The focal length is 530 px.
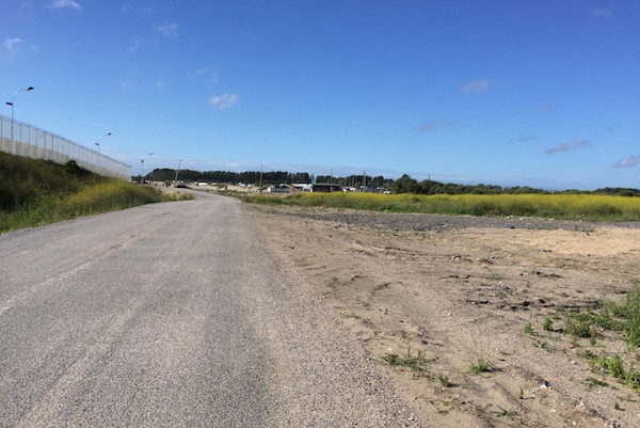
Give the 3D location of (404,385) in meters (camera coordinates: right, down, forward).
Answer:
(0.76, 1.55, 4.77)

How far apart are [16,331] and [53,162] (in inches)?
2030

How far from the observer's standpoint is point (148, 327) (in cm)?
633

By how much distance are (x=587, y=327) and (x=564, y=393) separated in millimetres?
2576

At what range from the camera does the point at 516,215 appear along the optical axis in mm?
47438

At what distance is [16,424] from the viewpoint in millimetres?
3795

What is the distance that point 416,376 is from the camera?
5.04 m

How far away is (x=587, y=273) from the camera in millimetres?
12461

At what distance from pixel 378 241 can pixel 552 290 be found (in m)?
9.00

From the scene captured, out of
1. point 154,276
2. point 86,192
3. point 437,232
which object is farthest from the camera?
point 86,192

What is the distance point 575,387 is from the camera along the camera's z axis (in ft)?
15.9

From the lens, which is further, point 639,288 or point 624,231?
point 624,231

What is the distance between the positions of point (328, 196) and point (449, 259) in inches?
2118

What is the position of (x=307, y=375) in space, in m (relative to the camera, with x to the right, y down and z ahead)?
(-0.11, 1.50, 4.93)

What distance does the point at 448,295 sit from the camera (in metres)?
9.09

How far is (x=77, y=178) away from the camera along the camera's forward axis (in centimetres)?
5144

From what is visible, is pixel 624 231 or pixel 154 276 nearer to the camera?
pixel 154 276

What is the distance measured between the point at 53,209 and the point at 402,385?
25.4 metres

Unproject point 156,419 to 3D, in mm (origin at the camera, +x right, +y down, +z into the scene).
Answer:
(-1214, 1526, 3920)

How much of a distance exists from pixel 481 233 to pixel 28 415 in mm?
22864

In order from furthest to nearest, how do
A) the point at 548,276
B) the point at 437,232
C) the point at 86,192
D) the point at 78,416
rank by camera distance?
the point at 86,192
the point at 437,232
the point at 548,276
the point at 78,416

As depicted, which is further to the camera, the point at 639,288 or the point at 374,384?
the point at 639,288

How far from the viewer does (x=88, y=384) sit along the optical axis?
4.51 meters
